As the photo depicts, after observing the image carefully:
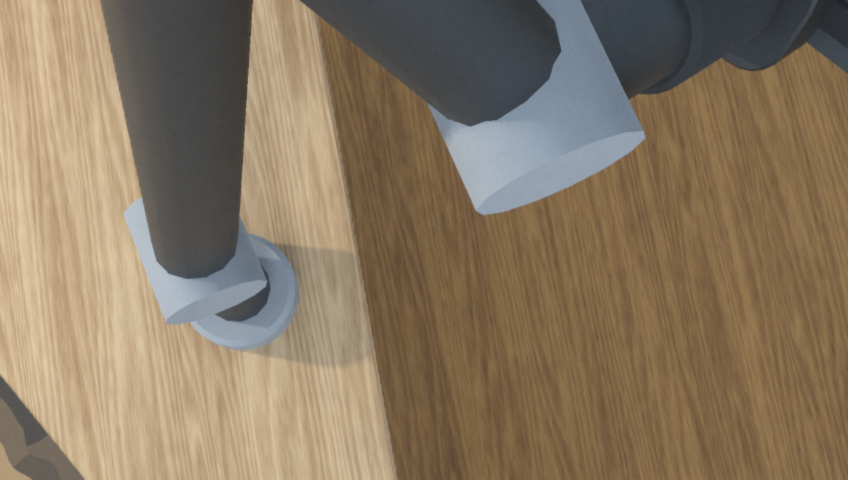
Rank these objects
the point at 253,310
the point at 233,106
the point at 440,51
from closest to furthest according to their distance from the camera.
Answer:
the point at 440,51 → the point at 233,106 → the point at 253,310

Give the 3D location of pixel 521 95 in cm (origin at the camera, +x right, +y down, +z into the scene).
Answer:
(3.0, -4.4, 37.0)

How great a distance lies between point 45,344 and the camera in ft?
2.843

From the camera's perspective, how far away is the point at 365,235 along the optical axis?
5.192ft

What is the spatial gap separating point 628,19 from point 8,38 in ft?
2.066

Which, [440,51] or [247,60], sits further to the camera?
[247,60]

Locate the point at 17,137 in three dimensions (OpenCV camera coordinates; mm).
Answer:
(-299, -75, 894)

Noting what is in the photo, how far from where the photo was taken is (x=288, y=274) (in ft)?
2.758

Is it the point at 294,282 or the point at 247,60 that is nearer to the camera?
the point at 247,60

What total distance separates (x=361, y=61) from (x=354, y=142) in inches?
4.41

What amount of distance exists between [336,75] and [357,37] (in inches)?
51.25

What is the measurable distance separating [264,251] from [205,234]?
0.894 feet

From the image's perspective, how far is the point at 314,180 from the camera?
2.913 ft

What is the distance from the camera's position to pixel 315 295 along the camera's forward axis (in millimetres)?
872

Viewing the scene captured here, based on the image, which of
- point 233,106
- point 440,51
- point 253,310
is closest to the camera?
point 440,51

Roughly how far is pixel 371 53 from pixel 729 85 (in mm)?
1348

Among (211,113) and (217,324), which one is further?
(217,324)

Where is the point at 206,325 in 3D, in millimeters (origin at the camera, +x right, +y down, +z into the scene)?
(-149, 59, 834)

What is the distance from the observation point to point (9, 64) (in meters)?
0.905

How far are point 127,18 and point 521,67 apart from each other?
0.379ft

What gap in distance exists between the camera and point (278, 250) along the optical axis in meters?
0.846

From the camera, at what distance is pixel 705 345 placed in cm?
155.5

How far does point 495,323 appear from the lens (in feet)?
5.122
